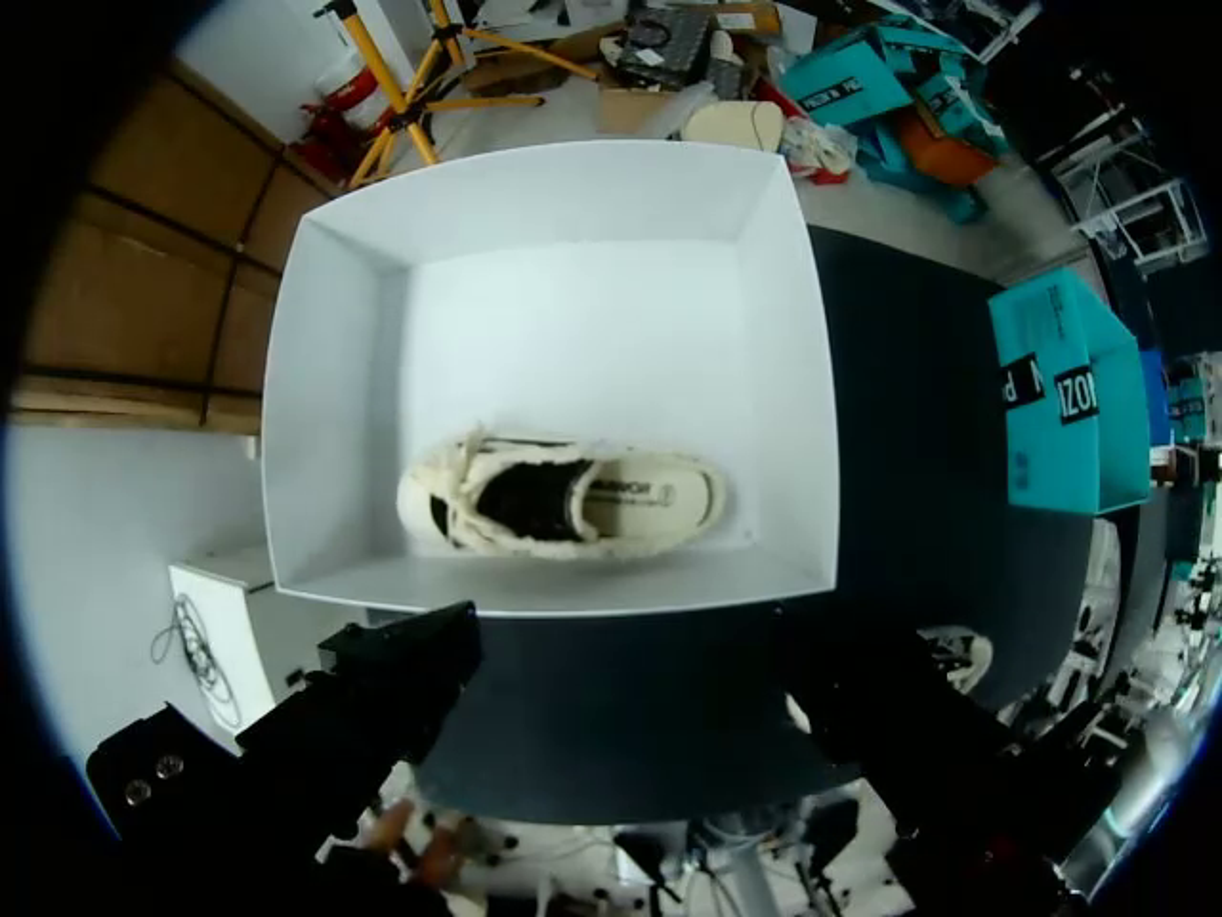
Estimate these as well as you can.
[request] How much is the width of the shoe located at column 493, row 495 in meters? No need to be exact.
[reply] 0.07 m
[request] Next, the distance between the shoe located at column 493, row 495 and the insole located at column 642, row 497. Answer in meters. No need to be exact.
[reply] 0.11 m
